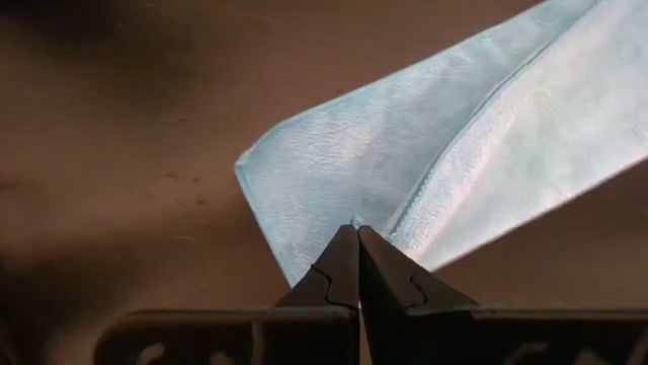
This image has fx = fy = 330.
What's the spatial distance between the surface at (613, 88) and the surface at (69, 30)?
a) 40.5 cm b) 24.9 cm c) 65.7 cm

a)

What's the camera's distance to the surface at (69, 30)?
a) 21.8 cm b) 10.7 cm

a)

Quick one: depth of the surface at (563, 100)?
a) 37.3 cm b) 25.5 cm

b)

So how far away from us is the surface at (180, 265) in this picture?
a) 23.1 cm b) 12.5 cm

a)

Estimate the camera's range to the surface at (590, 179).
a) 52.5 cm b) 25.9 cm c) 36.9 cm

b)

